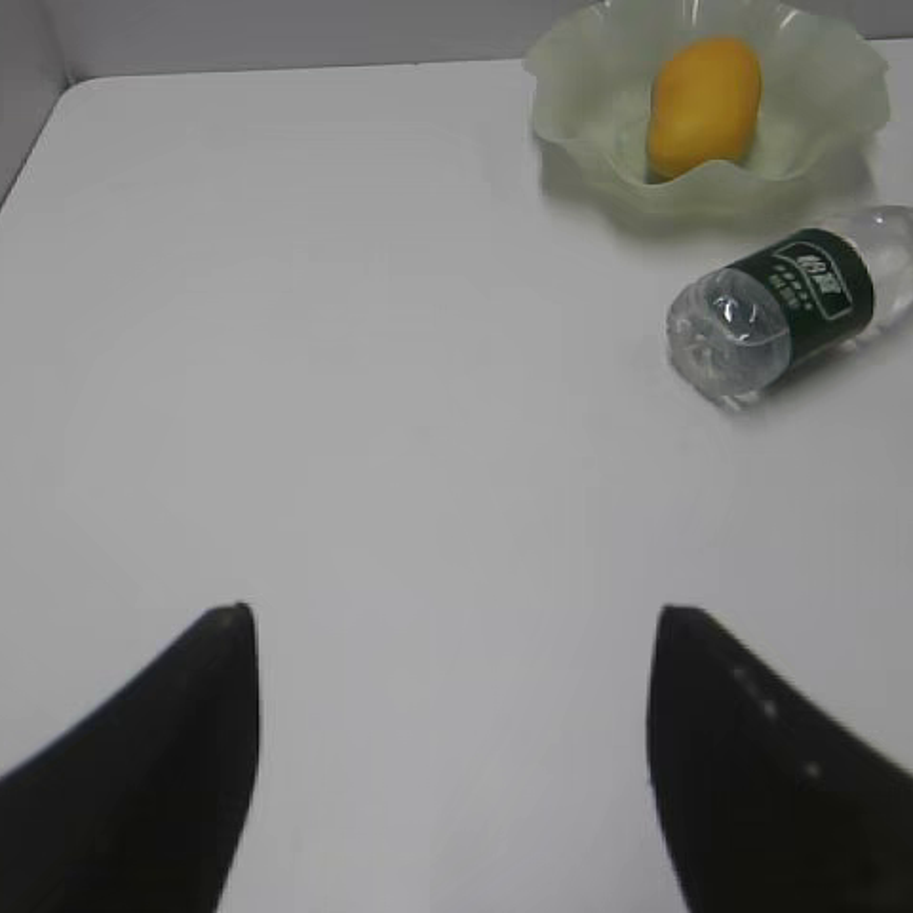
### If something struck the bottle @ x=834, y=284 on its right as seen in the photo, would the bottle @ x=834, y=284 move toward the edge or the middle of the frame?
the middle

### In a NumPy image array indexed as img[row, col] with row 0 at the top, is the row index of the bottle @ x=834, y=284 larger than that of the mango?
yes

